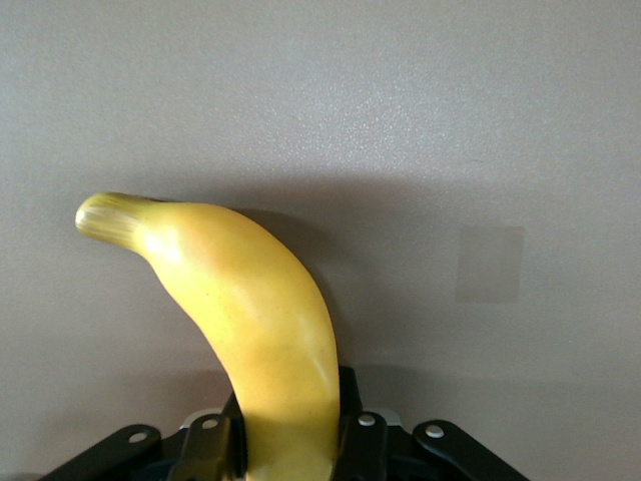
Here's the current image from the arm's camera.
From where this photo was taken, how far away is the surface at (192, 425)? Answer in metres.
0.116 metres

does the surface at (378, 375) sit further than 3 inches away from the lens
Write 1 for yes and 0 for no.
1

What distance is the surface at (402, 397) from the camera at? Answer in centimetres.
15.4 centimetres

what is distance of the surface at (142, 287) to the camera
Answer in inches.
5.9 inches

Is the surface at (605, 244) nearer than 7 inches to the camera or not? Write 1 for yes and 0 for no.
1

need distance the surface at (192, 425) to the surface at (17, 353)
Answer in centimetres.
9.3 centimetres

